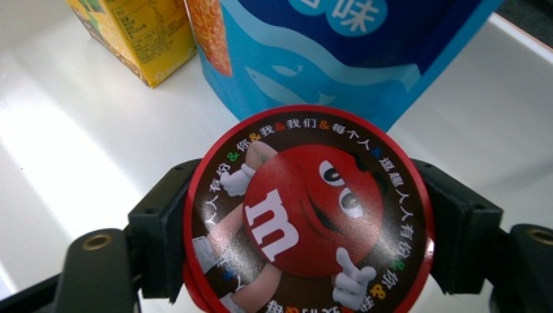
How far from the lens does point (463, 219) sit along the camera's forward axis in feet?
0.219

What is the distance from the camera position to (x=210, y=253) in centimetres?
7.2

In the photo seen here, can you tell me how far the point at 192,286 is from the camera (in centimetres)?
7.2

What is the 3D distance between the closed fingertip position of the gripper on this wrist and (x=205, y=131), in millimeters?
83

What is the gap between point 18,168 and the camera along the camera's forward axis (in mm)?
156

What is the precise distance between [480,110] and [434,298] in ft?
0.323

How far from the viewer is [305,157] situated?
79 mm

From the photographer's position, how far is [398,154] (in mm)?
79

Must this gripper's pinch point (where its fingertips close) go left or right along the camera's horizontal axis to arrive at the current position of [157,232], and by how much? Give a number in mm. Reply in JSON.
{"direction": "left", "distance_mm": 36}

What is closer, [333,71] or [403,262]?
[403,262]

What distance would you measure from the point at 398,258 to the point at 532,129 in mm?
105

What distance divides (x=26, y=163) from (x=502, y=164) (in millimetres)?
255

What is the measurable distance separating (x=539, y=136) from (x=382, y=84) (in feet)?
0.263

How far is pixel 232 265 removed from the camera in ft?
0.231

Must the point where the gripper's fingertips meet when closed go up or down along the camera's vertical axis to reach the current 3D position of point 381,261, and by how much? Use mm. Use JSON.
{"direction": "down", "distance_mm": 19}

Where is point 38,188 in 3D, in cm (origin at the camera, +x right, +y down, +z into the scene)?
(-12.9, 1.7, 15.3)

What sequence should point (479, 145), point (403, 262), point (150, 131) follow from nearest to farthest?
point (403, 262)
point (479, 145)
point (150, 131)

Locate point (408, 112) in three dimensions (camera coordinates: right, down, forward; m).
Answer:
(0.078, -0.026, 0.166)

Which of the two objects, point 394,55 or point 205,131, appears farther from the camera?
point 205,131

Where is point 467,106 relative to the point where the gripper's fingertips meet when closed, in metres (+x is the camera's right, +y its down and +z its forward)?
(0.085, -0.031, 0.025)

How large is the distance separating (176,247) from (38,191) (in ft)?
0.435

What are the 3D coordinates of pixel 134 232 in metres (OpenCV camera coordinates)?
(-0.033, 0.018, 0.066)

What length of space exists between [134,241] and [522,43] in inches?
5.86

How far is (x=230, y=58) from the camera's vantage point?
131mm

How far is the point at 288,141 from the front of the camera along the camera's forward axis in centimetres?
8.1

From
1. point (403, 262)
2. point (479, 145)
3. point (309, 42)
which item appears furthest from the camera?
point (479, 145)

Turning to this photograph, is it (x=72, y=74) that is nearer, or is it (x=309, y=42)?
(x=309, y=42)
